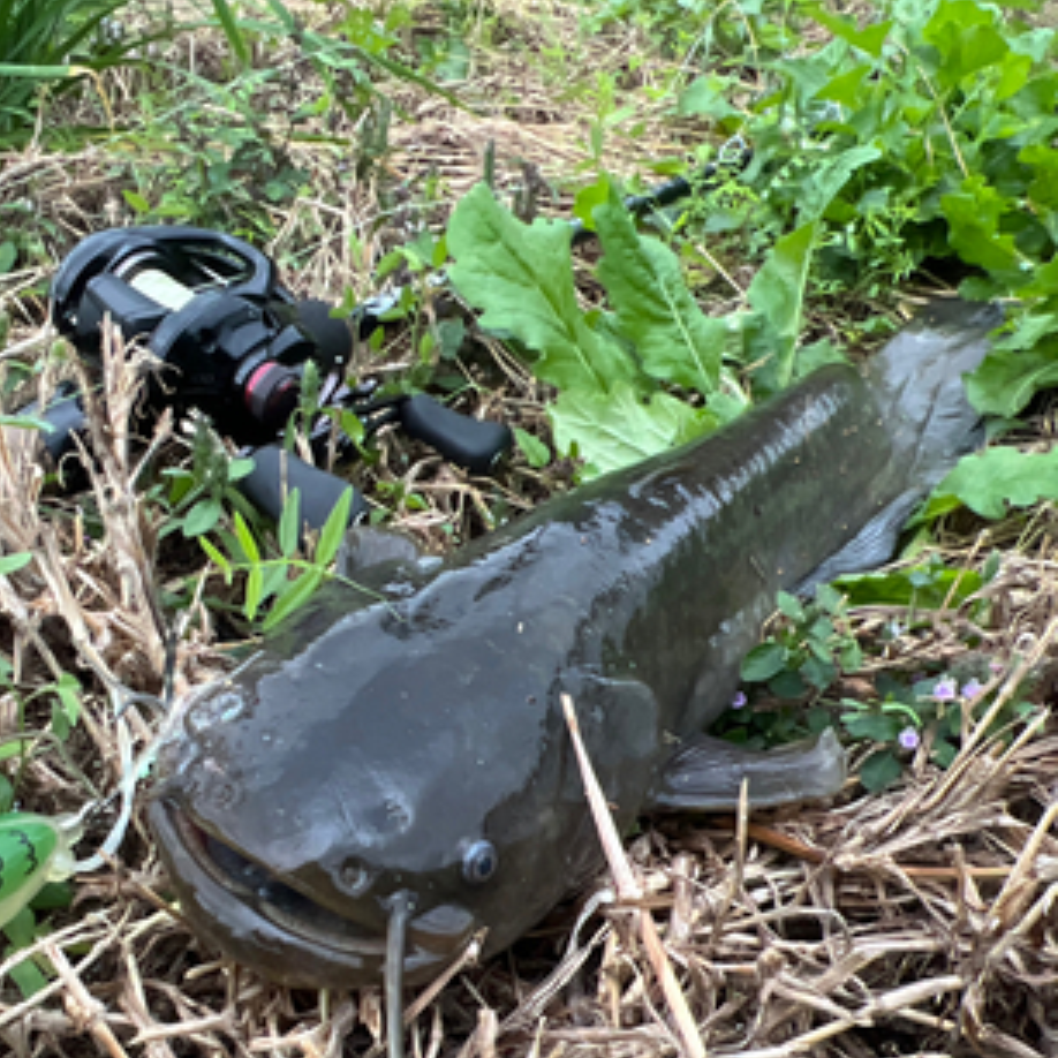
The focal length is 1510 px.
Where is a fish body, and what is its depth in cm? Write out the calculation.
Position in the image: (496, 658)
Endpoints: (191, 921), (994, 326)
Size in the image = sqrt((994 - 191)^2 + (921 - 326)^2) = 999 px
Actual size ≈ 20.7 cm
Depth = focal length * actual size / size in the image = 1510 * 20.7 / 999 = 31.3 cm
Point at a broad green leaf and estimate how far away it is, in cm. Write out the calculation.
Position in the image: (530, 292)
Endpoints: (461, 202), (606, 392)
Size in the image = sqrt((606 - 461)^2 + (392 - 202)^2) = 239 px
Actual size ≈ 7.3 cm
Depth = focal length * actual size / size in the image = 1510 * 7.3 / 239 = 46.1 cm
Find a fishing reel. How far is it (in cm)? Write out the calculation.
Position in the image: (236, 361)
Endpoints: (57, 274), (482, 471)
Size in the image = sqrt((482 - 57)^2 + (471 - 274)^2) = 468 px
Actual size ≈ 12.6 cm
Depth = focal length * actual size / size in the image = 1510 * 12.6 / 468 = 40.7 cm
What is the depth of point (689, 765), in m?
0.352
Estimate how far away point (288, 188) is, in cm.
56.1
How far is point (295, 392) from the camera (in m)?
0.402
